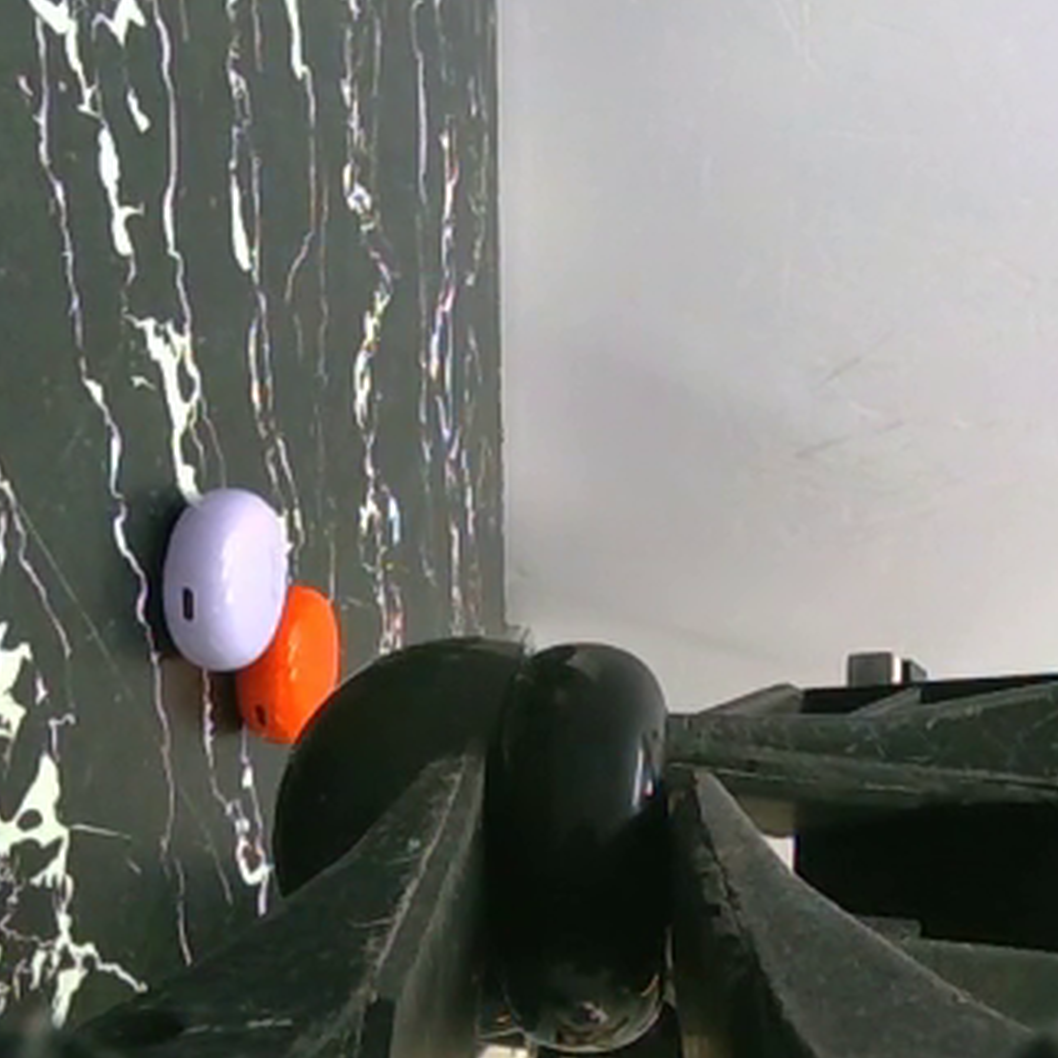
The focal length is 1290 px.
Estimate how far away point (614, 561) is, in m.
0.827
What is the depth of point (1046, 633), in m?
0.799
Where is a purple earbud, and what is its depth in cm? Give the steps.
Pixel: (227, 561)
Endpoints: (226, 489), (226, 669)
Size in the image = 669 - 489 = 180 px
Real size ≈ 4.9 cm
Distance from the camera = focal length · real size / size in the image = 1290 · 4.9 / 180 = 35.1 cm
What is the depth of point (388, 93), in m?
0.491
